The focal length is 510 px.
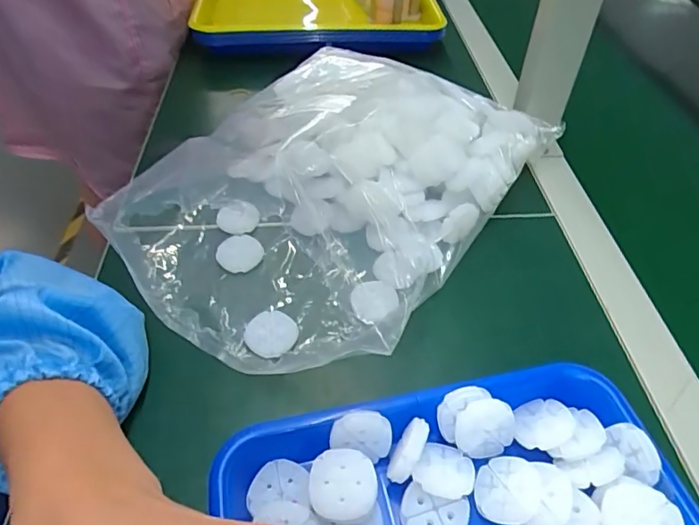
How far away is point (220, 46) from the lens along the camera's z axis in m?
0.698

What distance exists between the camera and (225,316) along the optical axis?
0.380 m

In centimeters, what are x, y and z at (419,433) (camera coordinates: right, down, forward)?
(3.9, 9.6, 28.4)

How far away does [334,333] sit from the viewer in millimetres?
367

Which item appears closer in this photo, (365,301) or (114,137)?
(365,301)

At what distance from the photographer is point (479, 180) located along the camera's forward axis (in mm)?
443

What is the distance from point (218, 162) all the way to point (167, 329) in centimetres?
16.2

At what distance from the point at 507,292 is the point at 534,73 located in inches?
10.30

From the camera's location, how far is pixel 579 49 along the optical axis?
49.7 cm

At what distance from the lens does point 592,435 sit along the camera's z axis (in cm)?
29.0

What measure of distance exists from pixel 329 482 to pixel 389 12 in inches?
26.85

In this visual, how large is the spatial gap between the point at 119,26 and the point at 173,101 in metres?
0.118

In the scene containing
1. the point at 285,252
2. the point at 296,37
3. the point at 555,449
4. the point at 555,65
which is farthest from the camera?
the point at 296,37

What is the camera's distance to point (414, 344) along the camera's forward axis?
1.282 ft

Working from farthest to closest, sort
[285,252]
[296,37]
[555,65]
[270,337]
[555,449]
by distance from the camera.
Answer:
[296,37] > [555,65] > [285,252] > [270,337] > [555,449]

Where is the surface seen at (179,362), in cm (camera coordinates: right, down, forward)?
(-12.0, 7.1, 35.9)

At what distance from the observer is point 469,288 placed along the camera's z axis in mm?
397

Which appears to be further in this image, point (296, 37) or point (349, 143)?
point (296, 37)

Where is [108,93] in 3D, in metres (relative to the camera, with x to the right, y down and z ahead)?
(-0.322, -0.225, 0.675)

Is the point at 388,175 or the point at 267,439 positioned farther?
the point at 388,175

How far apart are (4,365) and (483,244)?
33.9 cm

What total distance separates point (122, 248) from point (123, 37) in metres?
0.365

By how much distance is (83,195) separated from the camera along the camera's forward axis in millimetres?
951
